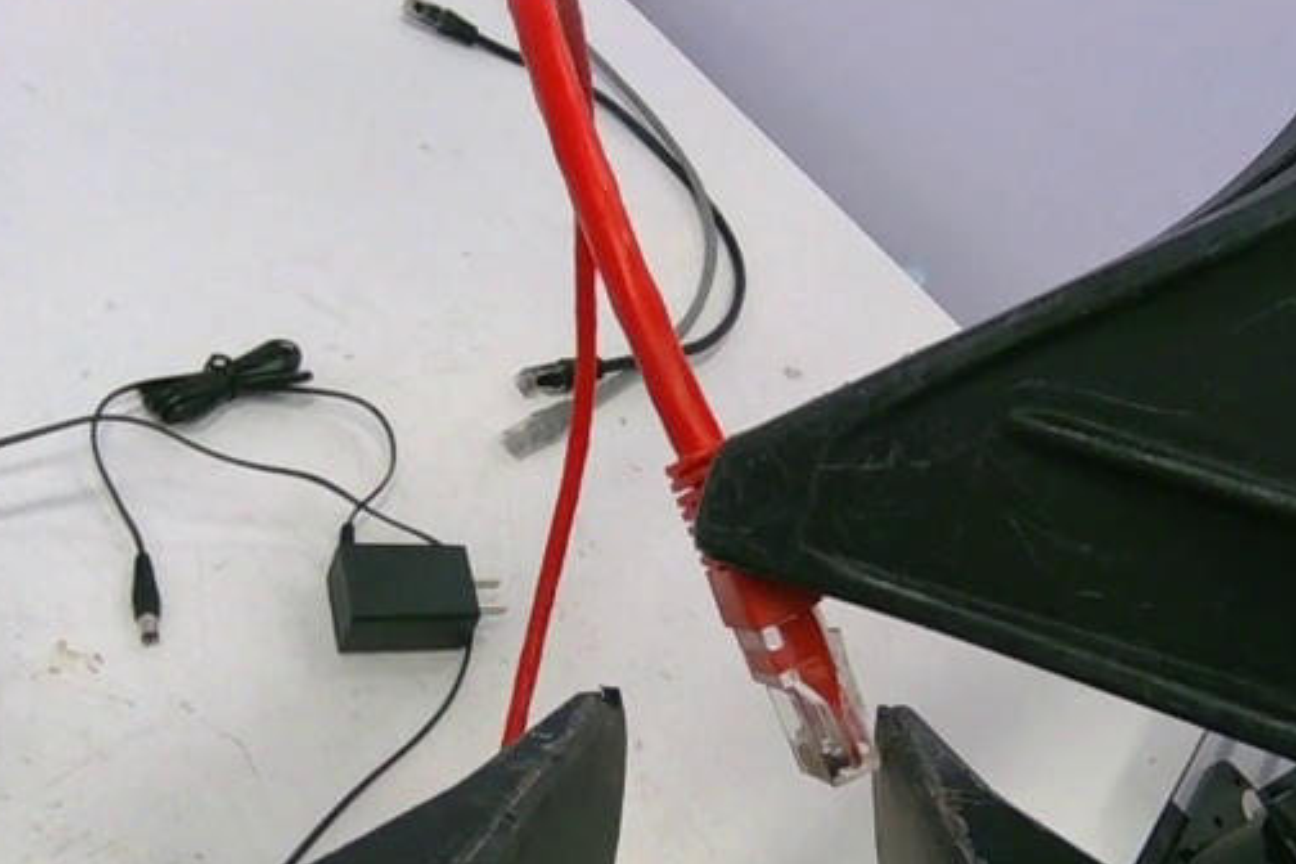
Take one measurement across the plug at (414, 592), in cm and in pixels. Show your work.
True size: about 4.0 cm
Edge pixels: (414, 543), (414, 649)
Size in pixels = 649 - 543 = 106 px
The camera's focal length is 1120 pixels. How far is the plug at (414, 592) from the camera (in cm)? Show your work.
Distance = focal length * true size / size in pixels = 1120 * 4.0 / 106 = 42.3 cm
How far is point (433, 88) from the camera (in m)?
0.63
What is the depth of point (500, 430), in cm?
51.3
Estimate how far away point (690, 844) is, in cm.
44.1
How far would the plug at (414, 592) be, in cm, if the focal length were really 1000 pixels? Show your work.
Distance = focal length * true size / size in pixels = 1000 * 4.0 / 106 = 37.7 cm
